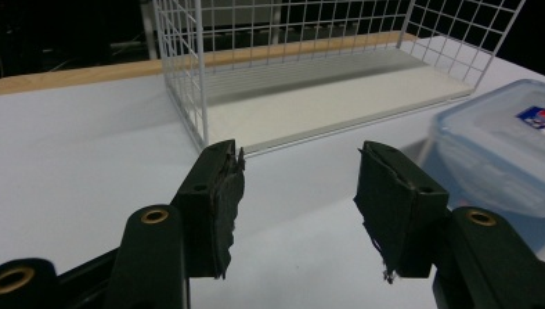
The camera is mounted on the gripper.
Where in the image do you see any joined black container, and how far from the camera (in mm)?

No joined black container in view, so I can't say.

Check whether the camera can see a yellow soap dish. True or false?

False

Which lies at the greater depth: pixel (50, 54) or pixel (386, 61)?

Pixel (50, 54) is the farther one.

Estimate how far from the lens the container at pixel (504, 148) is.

Somewhere near 217 millimetres.

